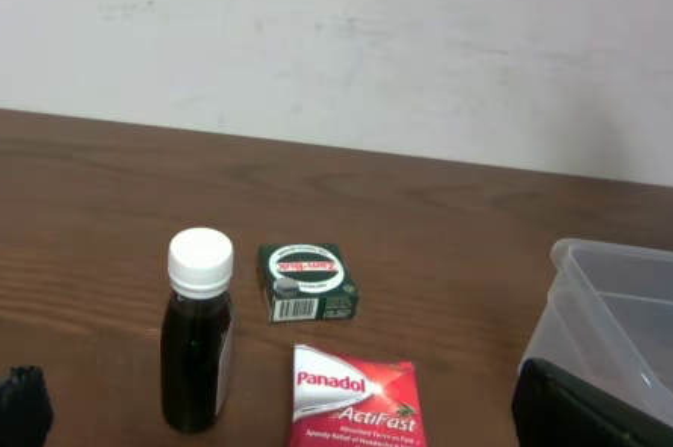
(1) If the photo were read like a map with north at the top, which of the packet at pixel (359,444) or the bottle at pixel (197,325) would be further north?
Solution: The bottle
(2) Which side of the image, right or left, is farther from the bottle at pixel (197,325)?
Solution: Right
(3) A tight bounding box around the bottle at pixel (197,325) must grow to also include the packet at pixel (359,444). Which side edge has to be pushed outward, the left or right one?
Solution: Right
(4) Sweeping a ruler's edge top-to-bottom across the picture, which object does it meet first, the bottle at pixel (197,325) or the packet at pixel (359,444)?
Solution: The bottle
